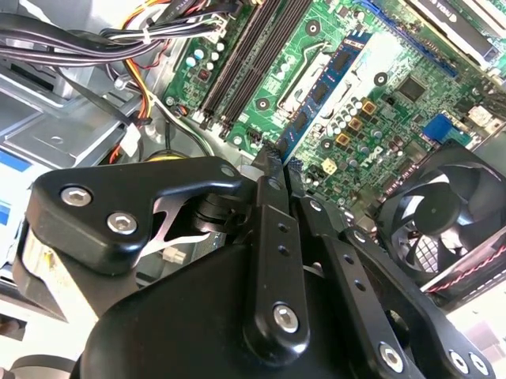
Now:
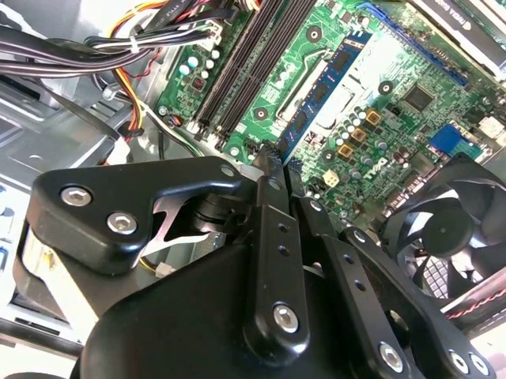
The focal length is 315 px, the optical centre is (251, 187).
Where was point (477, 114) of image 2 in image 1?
[467, 104]
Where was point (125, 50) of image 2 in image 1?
[137, 41]
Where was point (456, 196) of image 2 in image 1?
[446, 180]
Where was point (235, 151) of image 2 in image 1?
[238, 140]
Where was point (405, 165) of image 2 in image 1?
[400, 153]
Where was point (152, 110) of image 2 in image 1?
[160, 101]
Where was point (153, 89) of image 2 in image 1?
[161, 81]
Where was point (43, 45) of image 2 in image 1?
[63, 35]
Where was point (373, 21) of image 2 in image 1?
[368, 16]
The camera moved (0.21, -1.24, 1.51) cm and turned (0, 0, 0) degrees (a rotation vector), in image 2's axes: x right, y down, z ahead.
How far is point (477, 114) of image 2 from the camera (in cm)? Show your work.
In image 1: (467, 104)
Lens distortion: small
Without the rotation = (467, 104) rotated by (0, 0, 0) degrees = (467, 104)
Parallax in x = 467 − 477 = -10 px
Pixels from centre = 467 − 251 = 216 px
Depth = (focal length × move right − pixels from centre × move ahead) ÷ parallax = (315 × 0.21 − 216 × 1.51) ÷ (-10) = (66.15 − 326.16) ÷ (-10) = -260.01 ÷ (-10) = 26.0 cm
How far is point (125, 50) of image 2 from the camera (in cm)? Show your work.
In image 1: (137, 41)
Lens distortion: small
Without the rotation = (137, 41) rotated by (0, 0, 0) degrees = (137, 41)
Parallax in x = 137 − 125 = 12 px
Pixels from centre = 137 − 251 = -114 px
Depth = (focal length × move right − pixels from centre × move ahead) ÷ parallax = (315 × 0.21 − (-114) × 1.51) ÷ 12 = (66.15 − (-172.14)) ÷ 12 = 238.29 ÷ 12 = 19.9 cm
